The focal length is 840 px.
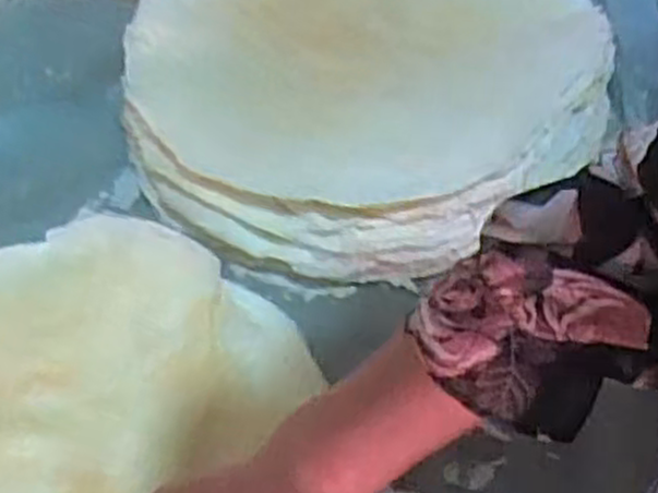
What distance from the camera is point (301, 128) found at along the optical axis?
0.606 metres

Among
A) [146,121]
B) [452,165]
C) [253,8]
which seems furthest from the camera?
[253,8]

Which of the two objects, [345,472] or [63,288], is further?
[63,288]

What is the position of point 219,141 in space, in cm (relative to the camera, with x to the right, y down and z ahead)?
(-7.7, -7.5, 59.6)

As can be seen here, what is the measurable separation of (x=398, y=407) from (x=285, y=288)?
0.760 ft

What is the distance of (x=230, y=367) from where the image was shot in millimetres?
515

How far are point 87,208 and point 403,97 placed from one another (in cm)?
26.0

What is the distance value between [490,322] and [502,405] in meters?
0.039

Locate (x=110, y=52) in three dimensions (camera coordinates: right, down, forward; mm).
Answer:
(-194, -173, 750)

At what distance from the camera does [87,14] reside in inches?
29.64

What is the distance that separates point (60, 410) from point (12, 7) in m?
0.446

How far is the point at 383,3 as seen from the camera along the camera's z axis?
690 millimetres

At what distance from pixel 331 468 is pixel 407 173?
222 millimetres

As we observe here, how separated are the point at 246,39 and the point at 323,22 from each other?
0.070m

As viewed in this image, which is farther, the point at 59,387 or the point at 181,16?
the point at 181,16

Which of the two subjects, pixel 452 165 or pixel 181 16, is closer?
pixel 452 165

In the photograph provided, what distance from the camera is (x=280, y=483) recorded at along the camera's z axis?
0.383 metres

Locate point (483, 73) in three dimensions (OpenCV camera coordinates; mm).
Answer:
(111, -124, 590)

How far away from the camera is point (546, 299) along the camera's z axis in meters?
0.368

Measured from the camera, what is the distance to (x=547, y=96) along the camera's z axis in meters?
0.552

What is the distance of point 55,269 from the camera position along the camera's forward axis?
0.573 meters

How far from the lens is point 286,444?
15.47 inches

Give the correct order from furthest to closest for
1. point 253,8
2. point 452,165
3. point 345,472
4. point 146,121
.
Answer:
point 253,8 → point 146,121 → point 452,165 → point 345,472
